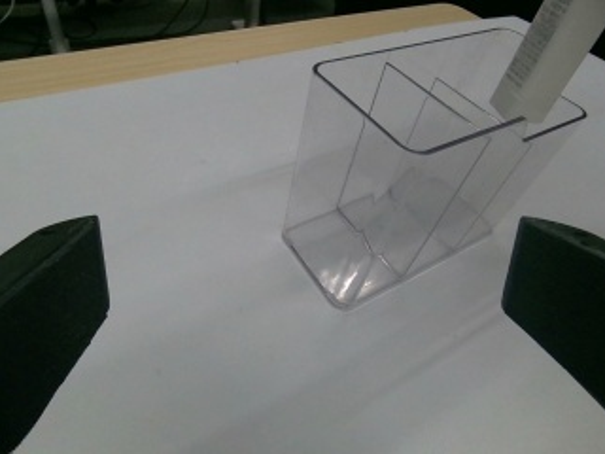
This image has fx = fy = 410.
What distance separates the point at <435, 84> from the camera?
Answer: The depth is 0.216 m.
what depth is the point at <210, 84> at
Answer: 0.329 m.
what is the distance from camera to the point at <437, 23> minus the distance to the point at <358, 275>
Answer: Estimated 0.338 m.
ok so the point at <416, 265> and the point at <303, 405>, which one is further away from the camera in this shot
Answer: It would be the point at <416, 265>.
